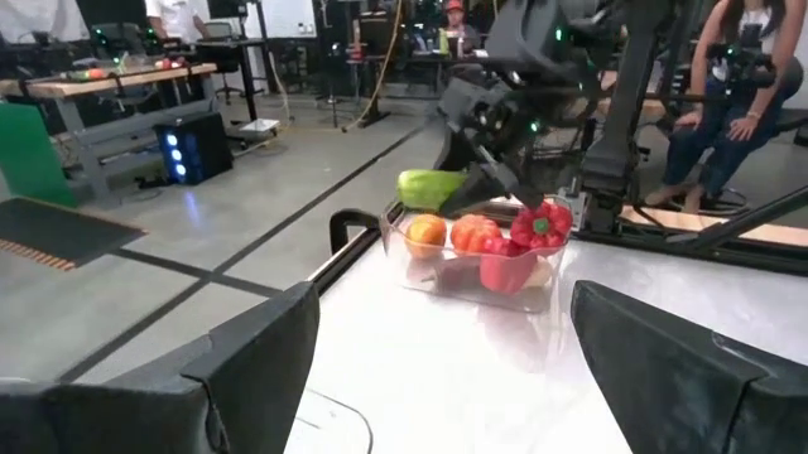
the red pepper @ (509,260) left or right of hand: right
the red pepper @ (509,260) depth: 51.6 centimeters
